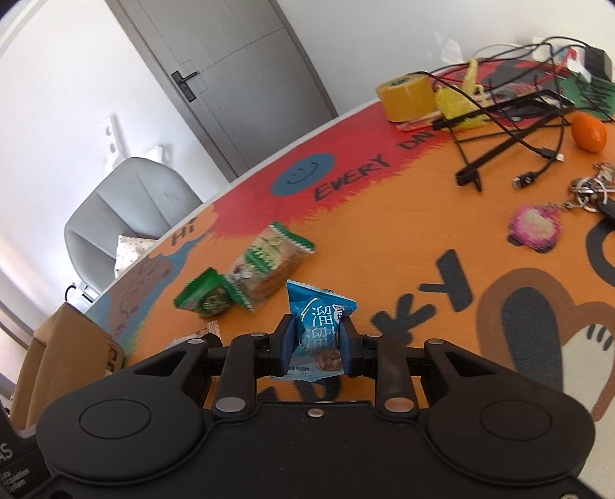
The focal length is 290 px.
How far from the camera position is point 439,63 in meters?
0.669

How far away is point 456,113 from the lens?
27.8cm

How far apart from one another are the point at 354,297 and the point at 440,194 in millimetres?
119

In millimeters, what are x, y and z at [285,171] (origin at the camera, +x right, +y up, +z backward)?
(-44, 119, -404)

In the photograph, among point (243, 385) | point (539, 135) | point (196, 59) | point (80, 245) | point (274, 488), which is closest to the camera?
point (274, 488)

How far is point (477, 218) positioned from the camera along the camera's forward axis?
19.4cm

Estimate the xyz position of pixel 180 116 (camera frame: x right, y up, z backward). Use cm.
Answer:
(-84.0, 84.1, -148.6)

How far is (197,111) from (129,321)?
1594 mm

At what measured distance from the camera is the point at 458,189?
0.224 metres

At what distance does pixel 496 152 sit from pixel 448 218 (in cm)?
9.3

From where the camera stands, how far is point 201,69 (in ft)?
4.485

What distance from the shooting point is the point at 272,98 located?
1628 millimetres

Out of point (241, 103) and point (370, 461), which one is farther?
point (241, 103)

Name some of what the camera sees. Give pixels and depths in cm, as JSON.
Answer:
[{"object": "blue snack packet", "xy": [319, 319], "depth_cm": 12.9}, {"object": "pink keychain", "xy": [536, 227], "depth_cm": 15.9}]

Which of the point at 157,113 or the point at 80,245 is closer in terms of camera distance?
the point at 80,245

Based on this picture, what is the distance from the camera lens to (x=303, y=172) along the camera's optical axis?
14.68 inches

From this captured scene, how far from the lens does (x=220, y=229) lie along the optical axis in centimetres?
37.1

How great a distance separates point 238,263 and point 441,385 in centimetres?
21.1
